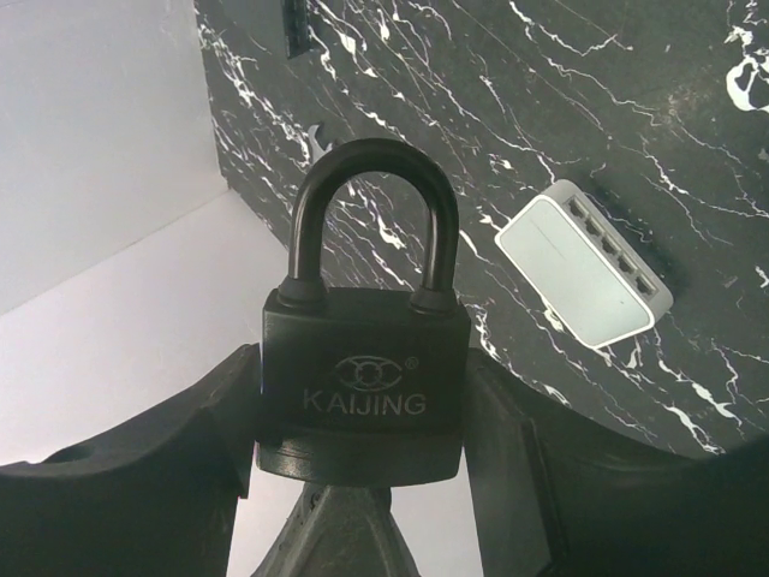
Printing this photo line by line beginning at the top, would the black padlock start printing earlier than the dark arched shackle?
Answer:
No
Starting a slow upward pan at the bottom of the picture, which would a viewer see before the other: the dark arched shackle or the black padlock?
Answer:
The black padlock
